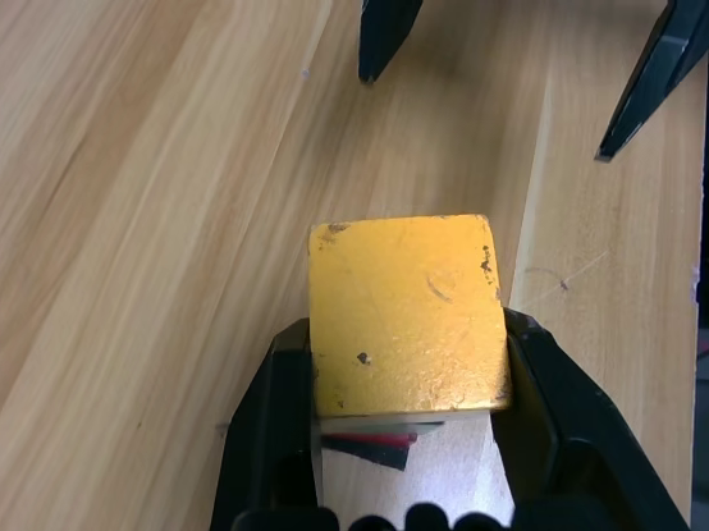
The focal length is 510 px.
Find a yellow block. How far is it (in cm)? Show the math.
Location: (408, 314)
Opposite edges: (310, 330), (504, 318)
Apparent span = sqrt((504 - 310)**2 + (330 - 318)**2) = 194 px
Physical span ~ 4.0 cm
Distance = focal length * physical span / apparent span = 510 * 4.0 / 194 = 10.5 cm
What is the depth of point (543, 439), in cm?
8.6
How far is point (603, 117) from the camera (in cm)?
28.3
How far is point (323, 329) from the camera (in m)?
0.11
